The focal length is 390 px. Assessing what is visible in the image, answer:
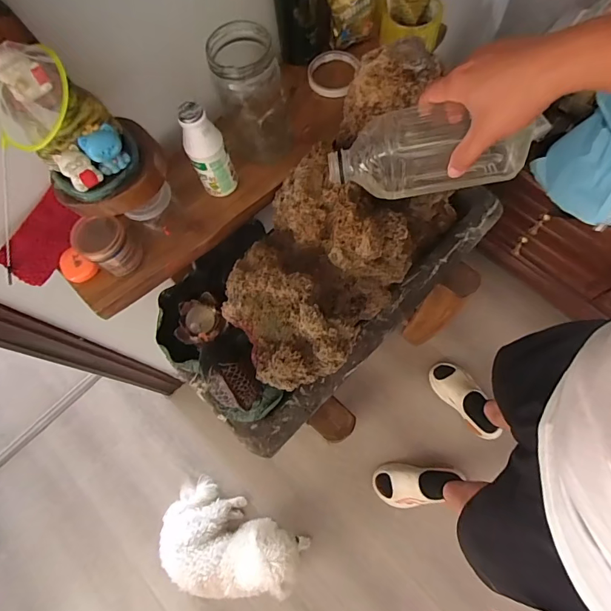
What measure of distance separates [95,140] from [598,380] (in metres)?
0.504

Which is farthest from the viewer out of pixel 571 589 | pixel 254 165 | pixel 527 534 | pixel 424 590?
pixel 424 590

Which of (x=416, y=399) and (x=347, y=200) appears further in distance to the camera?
(x=416, y=399)

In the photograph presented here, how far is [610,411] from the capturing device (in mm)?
273

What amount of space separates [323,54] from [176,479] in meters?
1.227

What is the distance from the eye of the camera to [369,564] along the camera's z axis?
1.155m

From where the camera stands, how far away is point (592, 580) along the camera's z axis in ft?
1.224

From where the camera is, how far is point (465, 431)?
1258mm

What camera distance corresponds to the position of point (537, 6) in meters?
1.182

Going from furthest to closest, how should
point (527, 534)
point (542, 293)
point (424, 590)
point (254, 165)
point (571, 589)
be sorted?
1. point (542, 293)
2. point (424, 590)
3. point (254, 165)
4. point (527, 534)
5. point (571, 589)

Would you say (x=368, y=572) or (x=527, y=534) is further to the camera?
(x=368, y=572)

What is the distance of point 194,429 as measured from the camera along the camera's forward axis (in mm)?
1284

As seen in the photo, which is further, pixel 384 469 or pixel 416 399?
pixel 416 399

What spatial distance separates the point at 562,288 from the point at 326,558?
107.0 centimetres

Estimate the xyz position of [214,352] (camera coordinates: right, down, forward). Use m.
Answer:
(-0.163, 0.084, 0.700)

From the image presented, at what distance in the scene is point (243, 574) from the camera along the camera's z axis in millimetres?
1043

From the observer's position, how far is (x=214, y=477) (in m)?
1.241

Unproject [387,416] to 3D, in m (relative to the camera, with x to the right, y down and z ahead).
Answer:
(0.271, 0.368, 1.300)

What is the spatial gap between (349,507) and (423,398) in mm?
419

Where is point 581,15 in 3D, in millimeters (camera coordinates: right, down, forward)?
(664, -697, 940)

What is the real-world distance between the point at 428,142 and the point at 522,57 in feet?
0.474

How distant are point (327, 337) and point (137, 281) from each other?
279mm

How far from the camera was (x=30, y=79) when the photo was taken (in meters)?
0.353
